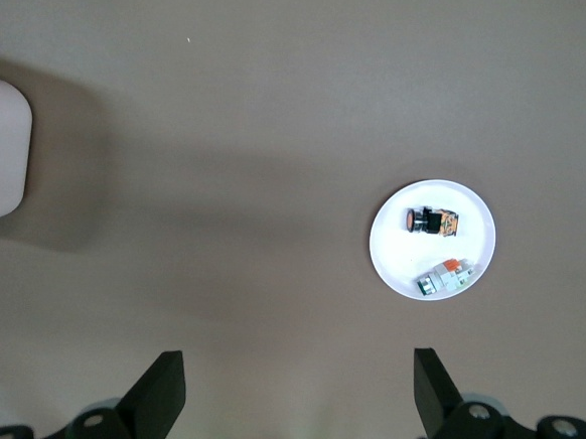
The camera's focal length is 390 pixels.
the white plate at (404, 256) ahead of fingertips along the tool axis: 42.4cm
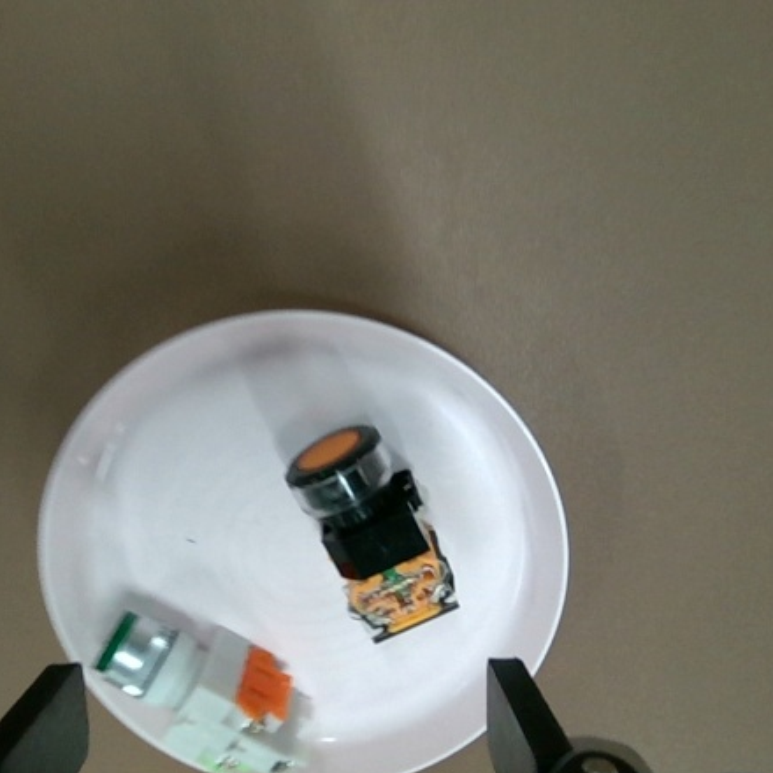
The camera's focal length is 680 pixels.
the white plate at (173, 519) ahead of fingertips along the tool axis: 8.9cm
